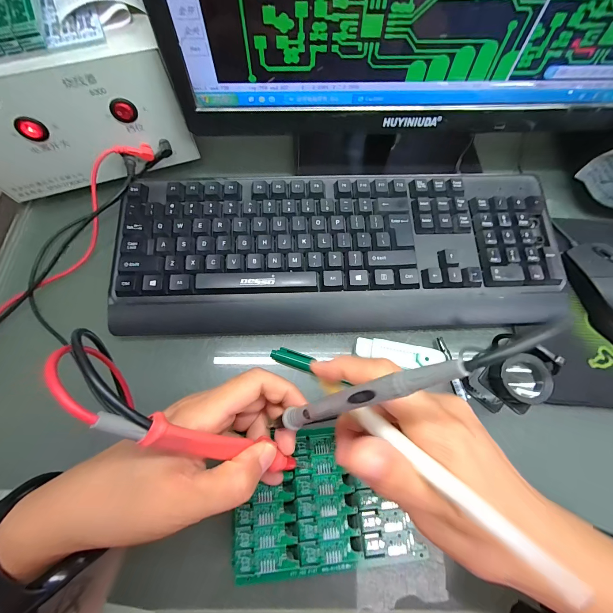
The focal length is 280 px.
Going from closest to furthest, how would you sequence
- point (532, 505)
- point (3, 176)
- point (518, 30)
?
point (532, 505), point (518, 30), point (3, 176)

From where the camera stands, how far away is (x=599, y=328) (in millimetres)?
279

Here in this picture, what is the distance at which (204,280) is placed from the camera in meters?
0.261

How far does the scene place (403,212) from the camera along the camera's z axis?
28.1 cm

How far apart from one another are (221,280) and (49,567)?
0.201 meters

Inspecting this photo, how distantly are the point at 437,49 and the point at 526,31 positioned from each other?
0.068 meters

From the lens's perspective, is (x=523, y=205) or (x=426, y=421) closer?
(x=426, y=421)

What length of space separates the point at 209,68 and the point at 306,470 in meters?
0.334

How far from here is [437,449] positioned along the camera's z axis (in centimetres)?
12.9

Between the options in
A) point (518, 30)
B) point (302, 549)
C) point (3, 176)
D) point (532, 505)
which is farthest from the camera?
point (3, 176)

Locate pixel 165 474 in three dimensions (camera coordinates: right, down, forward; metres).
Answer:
(-0.068, 0.081, 0.135)

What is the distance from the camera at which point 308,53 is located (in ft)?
0.759

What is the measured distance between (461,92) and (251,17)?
0.631ft

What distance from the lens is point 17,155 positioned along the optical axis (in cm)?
27.1

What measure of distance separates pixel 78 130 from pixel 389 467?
378 millimetres

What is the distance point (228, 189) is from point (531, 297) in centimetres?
31.9

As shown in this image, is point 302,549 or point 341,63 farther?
point 341,63

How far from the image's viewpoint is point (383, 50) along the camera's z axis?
231 mm

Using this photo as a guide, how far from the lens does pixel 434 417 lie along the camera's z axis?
134 mm

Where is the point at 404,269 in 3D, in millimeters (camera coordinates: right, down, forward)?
(94, -35, 268)

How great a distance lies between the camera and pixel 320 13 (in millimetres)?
211

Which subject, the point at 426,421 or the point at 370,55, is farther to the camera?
the point at 370,55

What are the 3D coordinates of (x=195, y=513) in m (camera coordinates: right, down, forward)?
(-0.053, 0.099, 0.134)
